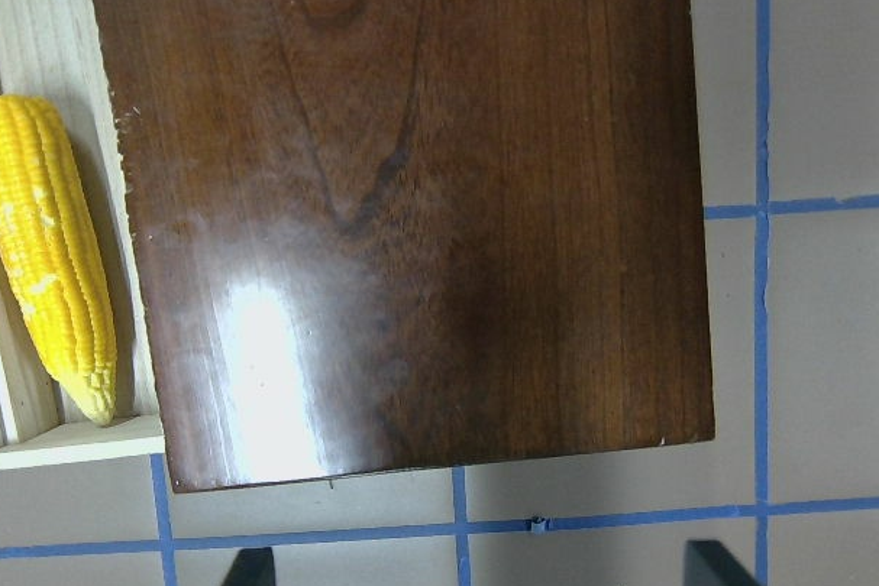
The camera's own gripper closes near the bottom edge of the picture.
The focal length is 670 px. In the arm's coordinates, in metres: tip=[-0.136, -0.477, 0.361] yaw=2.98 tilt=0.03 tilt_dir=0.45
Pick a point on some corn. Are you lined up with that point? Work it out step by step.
Corn: at (18, 138)
Where the gripper would land: (456, 399)
Gap right in the picture ≈ -0.234 m
Gap up in the picture ≈ 0.131 m
Picture right, in the arm's axes = (cos(yaw), sin(yaw)) = (cos(2.98), sin(2.98)) = (-0.987, 0.161)
Picture up, in the arm's axes = (-sin(yaw), cos(yaw)) = (-0.161, -0.987)
Move = gap right * picture right + gap up * picture up = -0.234 * (-0.987, 0.161) + 0.131 * (-0.161, -0.987) = (0.210, -0.167) m
New position = tip + move = (-0.136, -0.477) + (0.210, -0.167) = (0.074, -0.644) m
Distance to move = sqrt(0.210^2 + (-0.167)^2) = 0.268 m
Lined up (within 0.02 m)? 0.268 >= 0.02, so no
